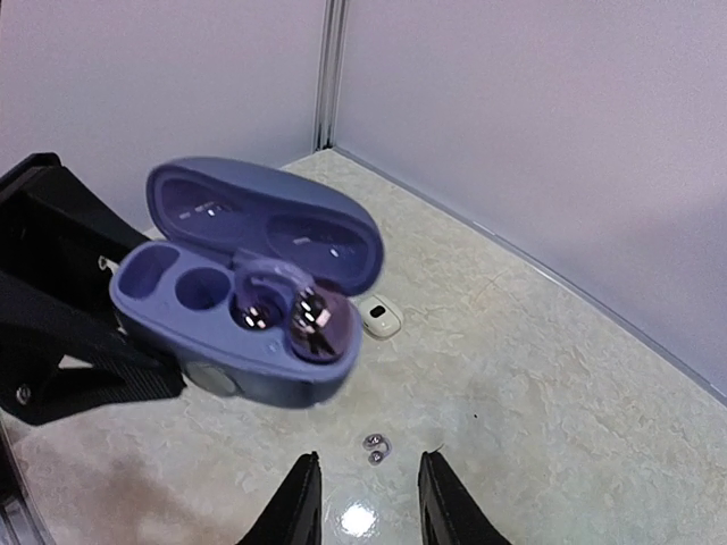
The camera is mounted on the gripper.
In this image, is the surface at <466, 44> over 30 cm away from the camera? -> yes
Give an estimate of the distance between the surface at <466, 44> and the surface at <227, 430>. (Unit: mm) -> 599 mm
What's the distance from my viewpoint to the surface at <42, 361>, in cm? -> 9.4 cm
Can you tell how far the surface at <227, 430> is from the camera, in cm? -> 34.3 cm
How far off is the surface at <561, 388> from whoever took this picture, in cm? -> 42.2 cm
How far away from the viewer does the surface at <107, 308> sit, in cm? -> 12.6 cm
